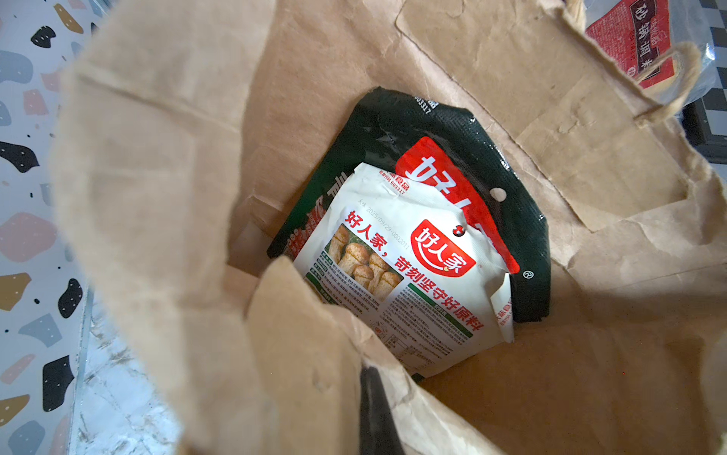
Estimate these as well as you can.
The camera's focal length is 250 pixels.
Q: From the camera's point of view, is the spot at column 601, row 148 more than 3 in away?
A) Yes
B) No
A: A
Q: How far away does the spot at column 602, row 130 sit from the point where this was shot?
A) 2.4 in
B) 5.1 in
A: B
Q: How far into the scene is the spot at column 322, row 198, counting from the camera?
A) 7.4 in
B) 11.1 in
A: A
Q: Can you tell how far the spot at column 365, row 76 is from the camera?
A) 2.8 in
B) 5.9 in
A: B
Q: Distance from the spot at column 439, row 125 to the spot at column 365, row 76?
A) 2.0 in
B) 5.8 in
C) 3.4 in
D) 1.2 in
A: A
